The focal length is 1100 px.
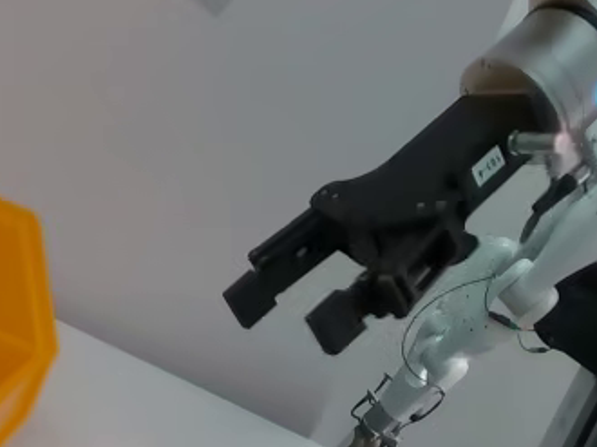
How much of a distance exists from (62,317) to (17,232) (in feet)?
1.049

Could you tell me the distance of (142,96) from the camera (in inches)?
32.05

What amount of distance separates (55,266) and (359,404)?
4.268 feet

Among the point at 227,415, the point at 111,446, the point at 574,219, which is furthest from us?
the point at 574,219

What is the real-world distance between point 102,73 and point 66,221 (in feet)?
0.373

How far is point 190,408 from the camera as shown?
0.744 m

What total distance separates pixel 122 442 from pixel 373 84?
324mm

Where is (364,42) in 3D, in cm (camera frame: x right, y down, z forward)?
(4.7, -12.9, 79.8)

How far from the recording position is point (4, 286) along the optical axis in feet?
1.763

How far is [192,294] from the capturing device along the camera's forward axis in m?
0.834

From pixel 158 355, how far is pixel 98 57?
22.7 cm

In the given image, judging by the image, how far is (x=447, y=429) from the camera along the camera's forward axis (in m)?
2.601

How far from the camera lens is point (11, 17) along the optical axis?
0.811 meters

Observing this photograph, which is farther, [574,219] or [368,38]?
[574,219]

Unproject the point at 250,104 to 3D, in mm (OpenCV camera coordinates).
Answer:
(-35, -87, 810)

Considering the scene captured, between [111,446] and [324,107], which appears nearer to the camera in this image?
[111,446]

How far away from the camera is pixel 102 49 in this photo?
0.811m

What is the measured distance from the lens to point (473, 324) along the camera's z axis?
1913mm

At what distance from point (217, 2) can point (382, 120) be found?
5.68 inches

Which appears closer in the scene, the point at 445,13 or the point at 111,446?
the point at 111,446

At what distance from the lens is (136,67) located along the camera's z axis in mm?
811

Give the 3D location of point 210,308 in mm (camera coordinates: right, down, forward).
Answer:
(-67, 65, 835)

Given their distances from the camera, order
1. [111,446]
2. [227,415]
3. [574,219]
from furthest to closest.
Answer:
[574,219] → [227,415] → [111,446]
